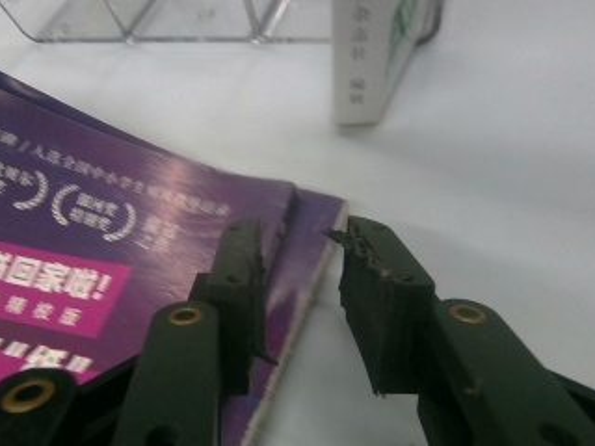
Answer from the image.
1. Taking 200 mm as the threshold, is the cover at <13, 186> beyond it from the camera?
no
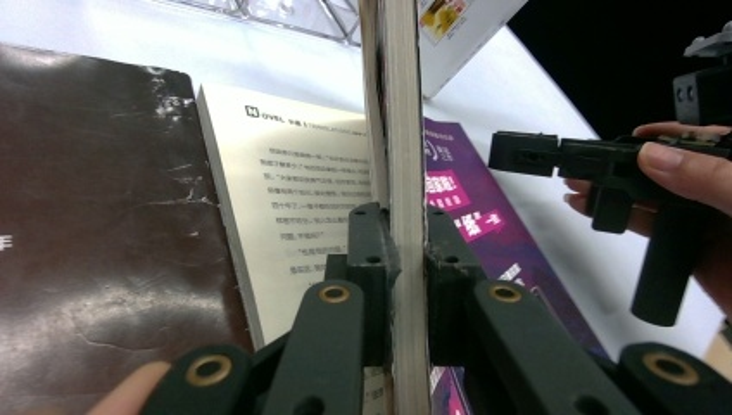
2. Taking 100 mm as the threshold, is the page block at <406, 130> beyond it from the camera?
no
